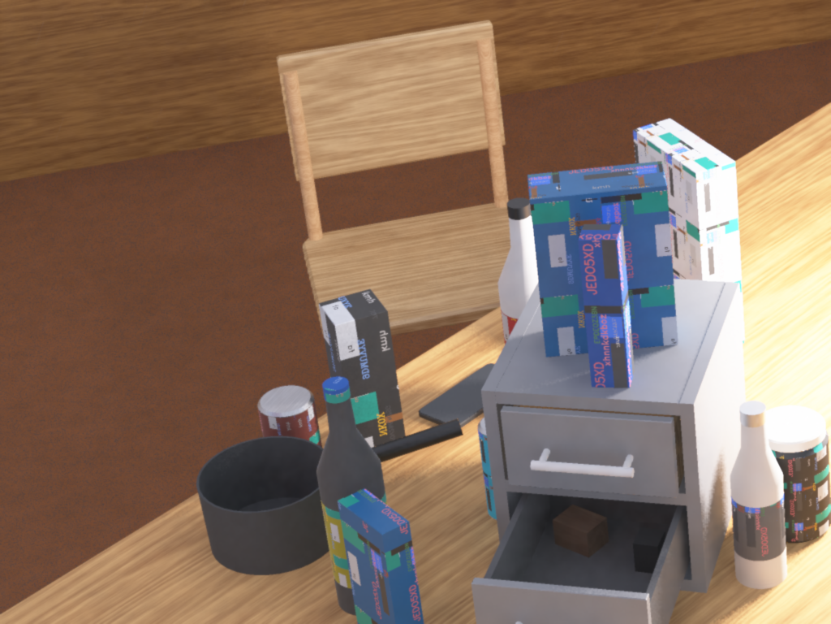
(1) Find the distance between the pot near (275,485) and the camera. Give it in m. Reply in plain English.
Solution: The pot near (275,485) sits about 2.86 m away.
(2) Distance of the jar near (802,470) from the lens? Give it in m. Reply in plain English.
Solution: 2.60 m or so.
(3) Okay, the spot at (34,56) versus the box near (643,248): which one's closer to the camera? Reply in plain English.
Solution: Pretty sure it's the box near (643,248).
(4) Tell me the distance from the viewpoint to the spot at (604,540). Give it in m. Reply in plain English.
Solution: Roughly 2.67 m.
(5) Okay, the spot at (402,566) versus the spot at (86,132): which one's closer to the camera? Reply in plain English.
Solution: The nearer one is the spot at (402,566).
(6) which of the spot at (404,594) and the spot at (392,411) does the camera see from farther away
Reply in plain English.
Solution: It would be the spot at (392,411).
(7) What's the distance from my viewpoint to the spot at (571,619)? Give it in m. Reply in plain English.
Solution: Estimated at 2.45 m.
